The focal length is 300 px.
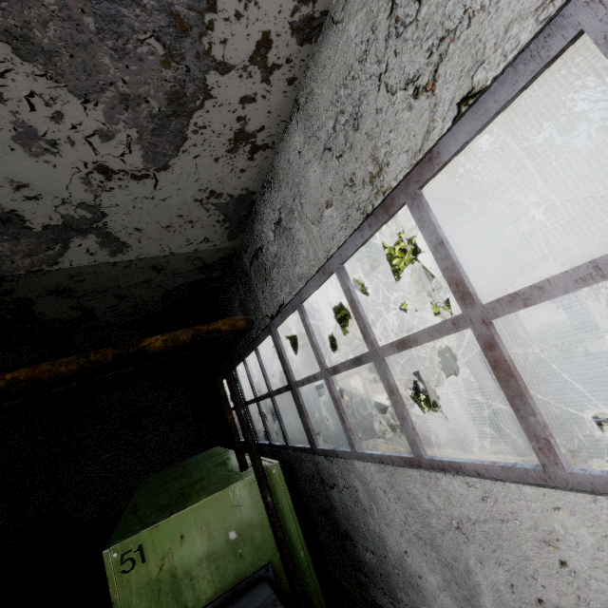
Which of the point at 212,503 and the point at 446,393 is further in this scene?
the point at 446,393

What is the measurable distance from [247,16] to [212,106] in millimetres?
900

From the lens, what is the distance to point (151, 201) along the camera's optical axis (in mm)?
4281

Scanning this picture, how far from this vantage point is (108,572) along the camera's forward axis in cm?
310

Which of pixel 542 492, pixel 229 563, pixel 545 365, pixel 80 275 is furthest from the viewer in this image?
pixel 545 365

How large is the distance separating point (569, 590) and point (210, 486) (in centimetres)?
376

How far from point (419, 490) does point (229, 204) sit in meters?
4.69

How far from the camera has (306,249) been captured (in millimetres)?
4098

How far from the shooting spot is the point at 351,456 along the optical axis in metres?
4.34

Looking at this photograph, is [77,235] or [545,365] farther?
[545,365]

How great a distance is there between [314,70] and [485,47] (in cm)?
190

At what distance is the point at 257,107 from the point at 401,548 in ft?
18.2

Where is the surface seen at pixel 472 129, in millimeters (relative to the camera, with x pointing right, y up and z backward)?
(1127, 1165, -2031)

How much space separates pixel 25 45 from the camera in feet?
7.53

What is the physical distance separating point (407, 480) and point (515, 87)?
11.7 ft

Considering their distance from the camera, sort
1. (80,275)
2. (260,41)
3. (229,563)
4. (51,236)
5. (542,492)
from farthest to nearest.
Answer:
(80,275) > (51,236) > (229,563) > (260,41) > (542,492)

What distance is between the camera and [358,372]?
16734 mm

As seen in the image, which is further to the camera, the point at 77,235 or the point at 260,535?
the point at 77,235

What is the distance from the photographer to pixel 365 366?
667 inches

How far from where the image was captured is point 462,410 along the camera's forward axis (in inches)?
534

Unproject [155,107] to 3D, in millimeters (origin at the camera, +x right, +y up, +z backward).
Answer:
(-1508, 1990, -3084)

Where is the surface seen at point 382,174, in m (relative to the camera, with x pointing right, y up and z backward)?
(0.70, 1.16, -2.71)

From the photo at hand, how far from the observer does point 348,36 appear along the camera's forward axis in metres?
2.71
